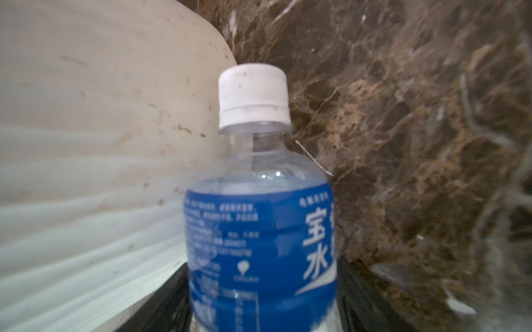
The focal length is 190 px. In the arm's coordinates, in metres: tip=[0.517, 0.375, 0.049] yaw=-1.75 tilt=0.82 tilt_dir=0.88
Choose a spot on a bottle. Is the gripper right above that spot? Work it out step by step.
Bottle: at (283, 232)
Going straight down, the gripper lands at: (263, 270)
Offset right in the image ≈ 0.024 m
Offset up in the image ≈ 0.032 m
Image right, in the arm's axes = (cos(yaw), sin(yaw)) = (cos(-1.75), sin(-1.75)) = (-0.178, -0.984)
Image up, in the arm's axes = (-sin(yaw), cos(yaw)) = (0.984, -0.178)
Move = offset right × image right + offset up × image up = 0.024 × (-0.178, -0.984) + 0.032 × (0.984, -0.178) = (0.027, -0.029) m
New position = tip + move = (0.517, 0.375) + (0.027, -0.029) = (0.544, 0.346) m
Distance to move = √(0.027² + (-0.029)²) = 0.040 m
Lined up (within 0.02 m)? 0.040 ≥ 0.02, so no
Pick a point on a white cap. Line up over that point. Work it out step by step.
White cap: at (259, 105)
Going straight down, the gripper lands at: (263, 270)
Offset right in the image ≈ 0.004 m
Offset up in the image ≈ 0.075 m
Image right, in the arm's axes = (cos(yaw), sin(yaw)) = (cos(-1.75), sin(-1.75)) = (-0.178, -0.984)
Image up, in the arm's axes = (-sin(yaw), cos(yaw)) = (0.984, -0.178)
Move = offset right × image right + offset up × image up = 0.004 × (-0.178, -0.984) + 0.075 × (0.984, -0.178) = (0.073, -0.017) m
New position = tip + move = (0.517, 0.375) + (0.073, -0.017) = (0.590, 0.358) m
Distance to move = √(0.073² + (-0.017)²) = 0.075 m
Already lined up (within 0.02 m)? 0.075 ≥ 0.02, so no
